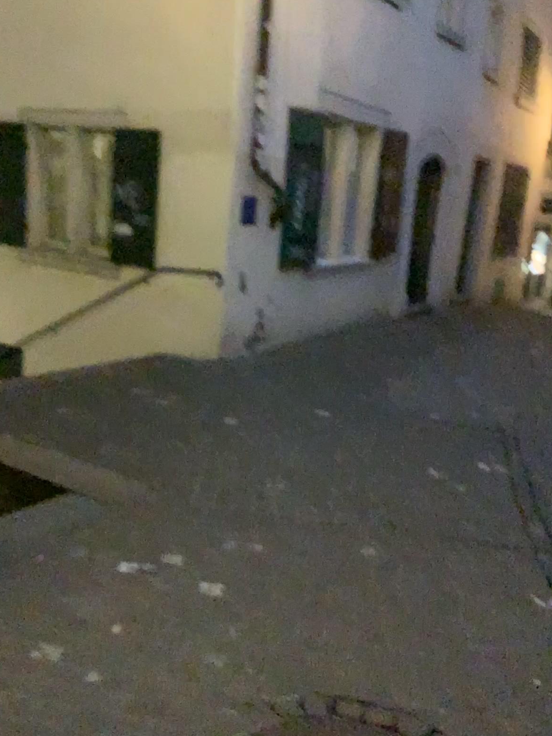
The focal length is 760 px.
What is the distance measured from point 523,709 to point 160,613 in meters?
1.29

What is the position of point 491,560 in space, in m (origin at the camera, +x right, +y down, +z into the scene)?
(1.05, 0.94, 3.79)

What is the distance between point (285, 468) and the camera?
4723 mm

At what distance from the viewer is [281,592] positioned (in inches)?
124

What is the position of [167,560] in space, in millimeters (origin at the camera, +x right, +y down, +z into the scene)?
(-469, 833, 3334)

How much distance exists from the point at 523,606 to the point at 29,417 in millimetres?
3104

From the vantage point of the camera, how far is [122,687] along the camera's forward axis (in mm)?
2359

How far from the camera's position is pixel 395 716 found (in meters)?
2.37

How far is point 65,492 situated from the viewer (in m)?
4.10

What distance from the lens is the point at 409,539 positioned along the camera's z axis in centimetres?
393

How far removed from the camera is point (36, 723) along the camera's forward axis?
2.11 metres

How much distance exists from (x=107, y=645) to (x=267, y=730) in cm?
70

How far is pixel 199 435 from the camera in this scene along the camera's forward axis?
4.97m

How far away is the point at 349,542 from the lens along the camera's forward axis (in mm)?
3774

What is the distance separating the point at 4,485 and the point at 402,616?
2.39 metres

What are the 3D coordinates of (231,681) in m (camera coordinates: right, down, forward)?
(-0.14, 0.99, 2.47)
